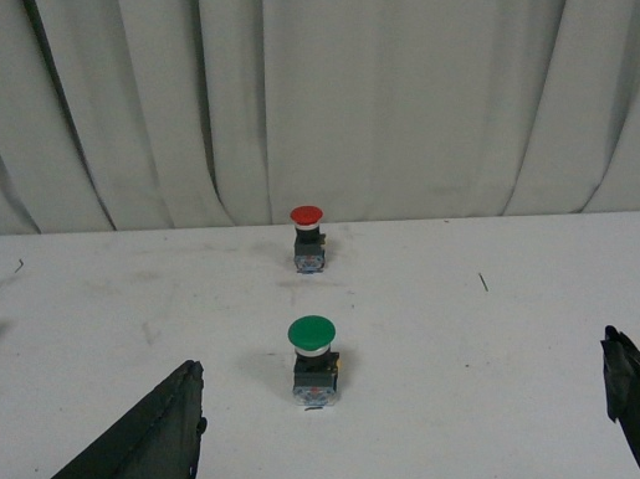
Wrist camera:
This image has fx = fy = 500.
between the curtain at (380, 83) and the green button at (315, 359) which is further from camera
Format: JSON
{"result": "curtain"}
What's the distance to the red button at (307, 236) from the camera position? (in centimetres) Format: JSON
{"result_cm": 58.5}
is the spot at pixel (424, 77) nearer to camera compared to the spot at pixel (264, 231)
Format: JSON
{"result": true}
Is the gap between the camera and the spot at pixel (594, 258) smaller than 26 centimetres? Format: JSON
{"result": false}
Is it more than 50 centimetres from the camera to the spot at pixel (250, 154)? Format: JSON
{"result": true}
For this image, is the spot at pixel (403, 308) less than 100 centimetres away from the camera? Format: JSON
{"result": true}
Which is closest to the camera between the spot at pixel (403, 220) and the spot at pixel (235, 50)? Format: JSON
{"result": "spot at pixel (235, 50)"}
